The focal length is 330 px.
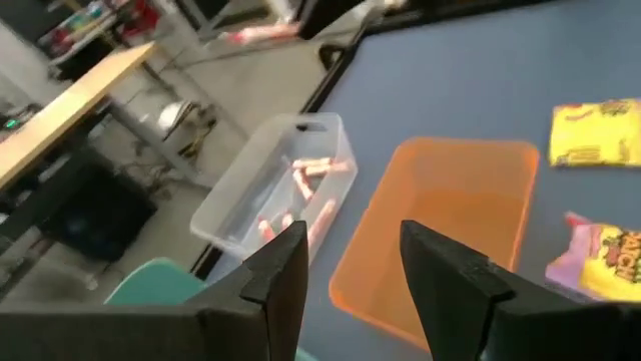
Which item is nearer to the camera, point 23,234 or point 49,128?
point 49,128

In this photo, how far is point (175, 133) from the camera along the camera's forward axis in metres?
3.032

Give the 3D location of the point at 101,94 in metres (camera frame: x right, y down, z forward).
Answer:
(-1.035, -0.415, 1.504)

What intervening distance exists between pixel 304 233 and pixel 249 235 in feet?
1.187

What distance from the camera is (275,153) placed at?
0.491 meters

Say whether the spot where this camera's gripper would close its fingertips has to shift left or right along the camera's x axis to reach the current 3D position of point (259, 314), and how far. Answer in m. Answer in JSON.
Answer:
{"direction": "left", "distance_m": 0.021}

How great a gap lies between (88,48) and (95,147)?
730 mm

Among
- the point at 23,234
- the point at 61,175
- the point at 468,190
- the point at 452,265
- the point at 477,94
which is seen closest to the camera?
the point at 452,265

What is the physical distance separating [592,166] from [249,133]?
7.652 feet

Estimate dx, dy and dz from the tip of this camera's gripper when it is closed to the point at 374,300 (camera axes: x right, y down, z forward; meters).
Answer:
(0.038, 0.091, 0.196)

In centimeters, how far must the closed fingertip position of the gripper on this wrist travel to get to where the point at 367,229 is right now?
19.2

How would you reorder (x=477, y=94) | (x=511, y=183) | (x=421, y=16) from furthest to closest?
(x=421, y=16)
(x=477, y=94)
(x=511, y=183)

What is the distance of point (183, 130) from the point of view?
118.73 inches

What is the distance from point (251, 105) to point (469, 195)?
2636mm

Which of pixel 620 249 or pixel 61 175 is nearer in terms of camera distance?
pixel 620 249

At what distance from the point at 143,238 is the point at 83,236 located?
1.140 ft

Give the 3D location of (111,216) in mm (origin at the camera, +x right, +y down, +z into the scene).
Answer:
(-1449, 223, 2207)

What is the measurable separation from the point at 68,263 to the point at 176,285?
273.1 centimetres

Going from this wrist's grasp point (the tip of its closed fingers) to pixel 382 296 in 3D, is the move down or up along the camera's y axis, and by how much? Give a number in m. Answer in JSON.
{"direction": "down", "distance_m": 0.088}

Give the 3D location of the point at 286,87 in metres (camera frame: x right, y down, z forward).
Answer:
(-0.298, -0.791, 2.684)

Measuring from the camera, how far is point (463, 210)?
1.085ft

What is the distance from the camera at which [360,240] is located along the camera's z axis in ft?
0.955

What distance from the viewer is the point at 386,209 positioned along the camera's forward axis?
32.0 cm

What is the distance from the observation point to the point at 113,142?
2.621m

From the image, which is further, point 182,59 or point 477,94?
point 182,59

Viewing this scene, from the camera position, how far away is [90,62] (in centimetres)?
240.3

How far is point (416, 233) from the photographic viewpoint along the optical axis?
0.092m
